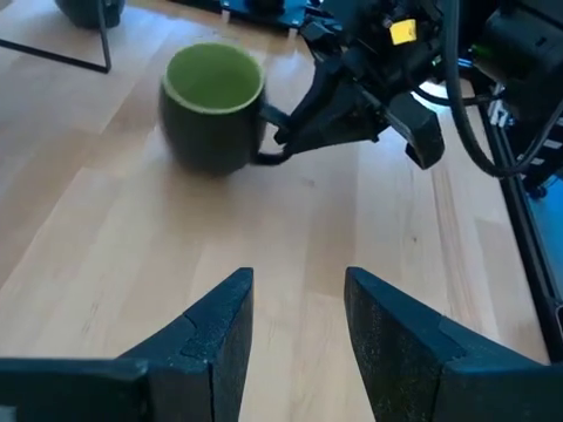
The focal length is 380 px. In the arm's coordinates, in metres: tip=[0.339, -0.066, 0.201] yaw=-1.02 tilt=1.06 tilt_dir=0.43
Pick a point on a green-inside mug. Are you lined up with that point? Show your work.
Green-inside mug: pixel (214, 124)
Going straight down, the gripper lands: below the image
Offset right in the image ≈ -0.030 m
Offset up in the image ≈ 0.204 m
Image right, in the arm's axes = (cos(yaw), sin(yaw)) = (cos(-1.02), sin(-1.02)) = (0.523, -0.852)
Image up, in the arm's axes = (-sin(yaw), cos(yaw)) = (0.852, 0.523)
Move = offset right × image right + offset up × image up = -0.030 × (0.523, -0.852) + 0.204 × (0.852, 0.523) = (0.158, 0.132) m
New position = tip + move = (0.339, -0.066) + (0.158, 0.132) = (0.497, 0.066) m
Distance to move = √(0.158² + 0.132²) = 0.206 m
Lined up (within 0.02 m)? 0.206 ≥ 0.02, so no
